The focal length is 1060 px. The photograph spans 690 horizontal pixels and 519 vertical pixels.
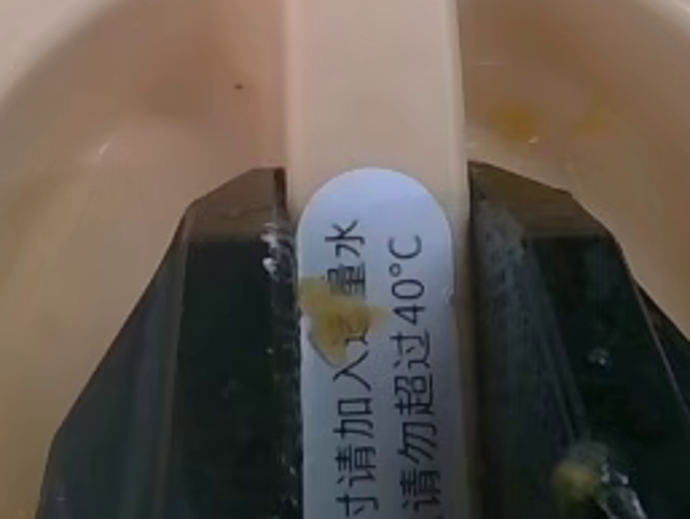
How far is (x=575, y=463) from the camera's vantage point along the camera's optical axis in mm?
66

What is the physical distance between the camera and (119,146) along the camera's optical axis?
0.119 m

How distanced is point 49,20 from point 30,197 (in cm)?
2.0

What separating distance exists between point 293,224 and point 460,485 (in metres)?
0.024

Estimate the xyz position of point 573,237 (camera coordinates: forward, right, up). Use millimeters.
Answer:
(79, 16, 2)

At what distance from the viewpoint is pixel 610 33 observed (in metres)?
0.113

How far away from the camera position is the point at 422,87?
9.7cm

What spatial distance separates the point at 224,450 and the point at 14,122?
5.6 centimetres

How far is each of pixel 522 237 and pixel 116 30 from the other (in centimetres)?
5.3

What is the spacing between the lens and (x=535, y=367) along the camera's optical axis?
7.1cm

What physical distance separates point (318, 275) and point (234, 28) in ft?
0.130

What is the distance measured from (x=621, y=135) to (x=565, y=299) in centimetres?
5.3

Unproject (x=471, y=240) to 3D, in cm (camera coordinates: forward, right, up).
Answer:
(9.0, 1.0, 0.2)

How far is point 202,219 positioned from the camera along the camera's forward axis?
8.5 cm

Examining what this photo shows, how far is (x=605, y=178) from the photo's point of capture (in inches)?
4.88

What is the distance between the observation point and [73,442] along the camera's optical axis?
0.069 metres

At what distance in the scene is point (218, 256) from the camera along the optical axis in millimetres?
77

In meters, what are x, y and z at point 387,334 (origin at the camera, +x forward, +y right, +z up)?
(0.084, 0.003, -0.006)
